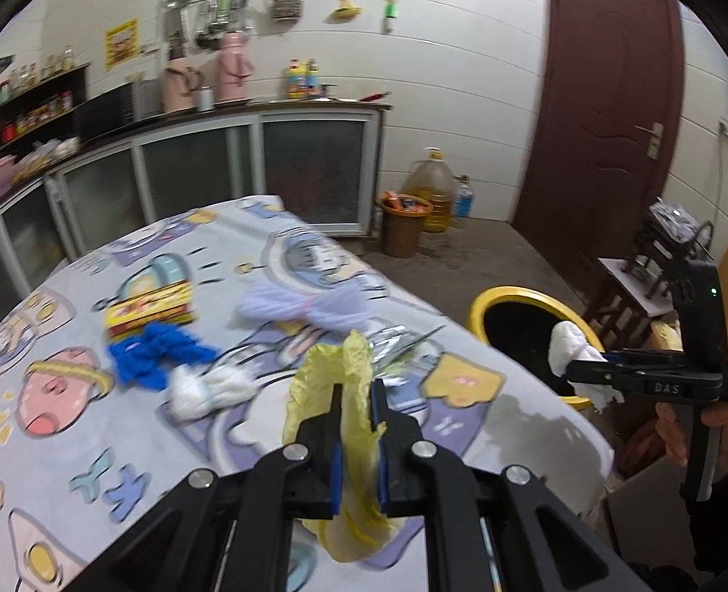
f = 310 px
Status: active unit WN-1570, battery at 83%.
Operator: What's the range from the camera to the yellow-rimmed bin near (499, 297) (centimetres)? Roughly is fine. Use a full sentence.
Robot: The yellow-rimmed bin near (499, 297) lies at roughly 52 cm from the camera.
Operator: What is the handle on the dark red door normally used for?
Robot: It is used to open and close the door.
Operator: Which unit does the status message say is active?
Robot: WN-1570
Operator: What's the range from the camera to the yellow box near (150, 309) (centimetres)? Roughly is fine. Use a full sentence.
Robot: The camera is separated from the yellow box near (150, 309) by 30 cm.
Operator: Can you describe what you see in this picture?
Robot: A black gripper holds a crinkled yellow item over a table with crumpled items on it, while a second gripper at the right holds something white near a yellow-rimmed bin in a kitchen.
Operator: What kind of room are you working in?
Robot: It looks like a kitchen.
